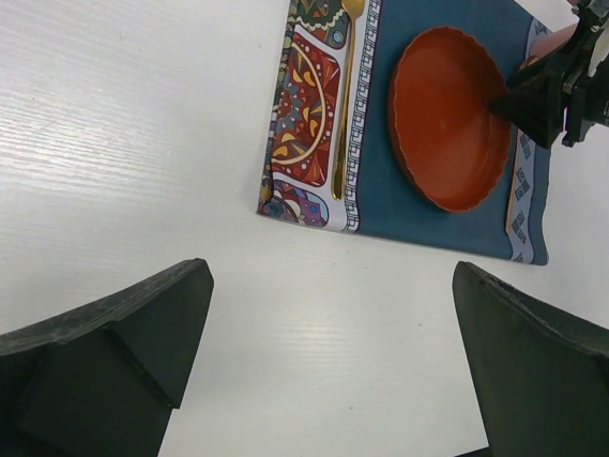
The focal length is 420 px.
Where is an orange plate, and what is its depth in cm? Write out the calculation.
Location: (451, 145)
Opposite edges: (438, 28), (459, 211)
Size in pixels = √((459 − 438)² + (211 − 28)²) = 184 px
Physical size ≈ 17.7 cm
Depth = focal length × physical size / size in pixels = 420 × 17.7 / 184 = 40.4 cm
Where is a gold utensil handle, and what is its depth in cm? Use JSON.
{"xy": [339, 174], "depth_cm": 33.8}
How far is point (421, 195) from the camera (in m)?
0.391
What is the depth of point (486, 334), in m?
0.115
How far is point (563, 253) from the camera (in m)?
0.579
